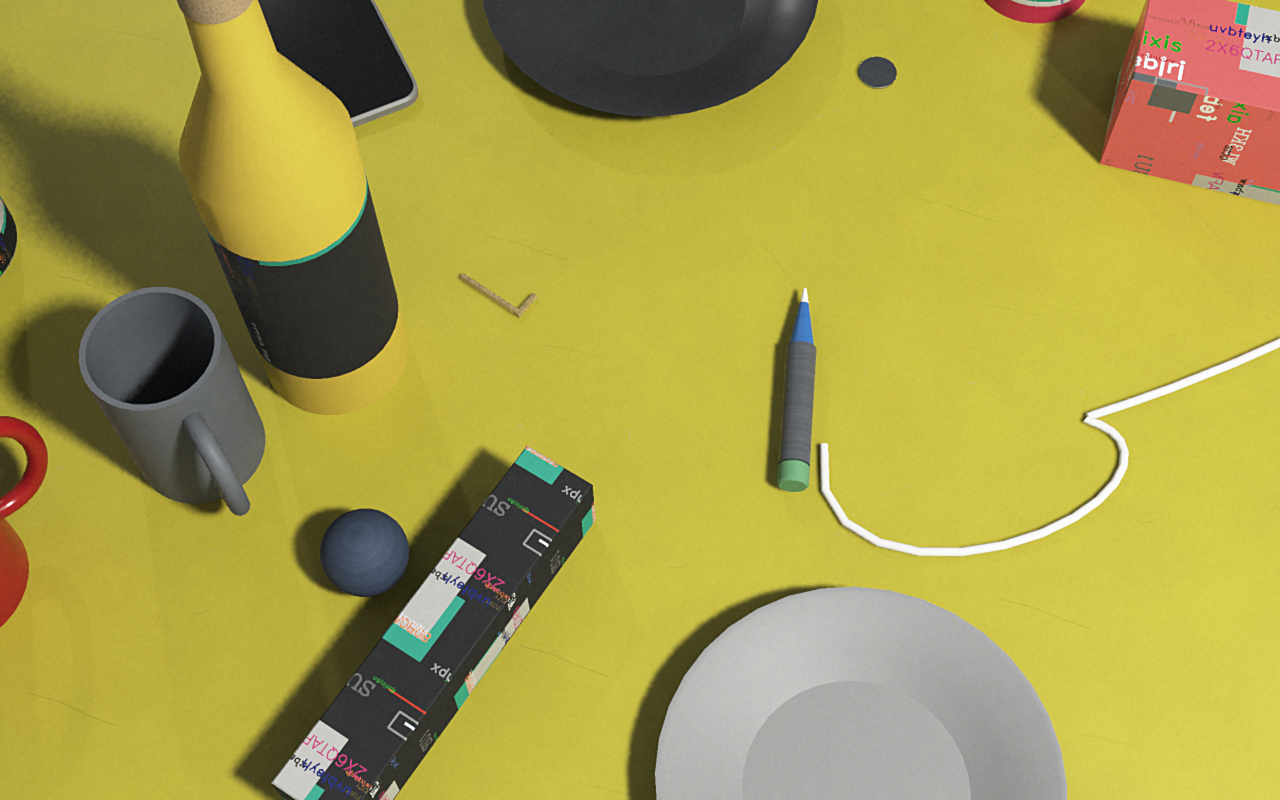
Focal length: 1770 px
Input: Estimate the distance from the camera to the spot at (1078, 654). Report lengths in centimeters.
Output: approx. 85.2 cm
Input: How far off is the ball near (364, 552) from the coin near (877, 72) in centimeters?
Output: approx. 41.1 cm
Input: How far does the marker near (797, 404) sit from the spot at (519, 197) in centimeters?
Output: approx. 20.2 cm
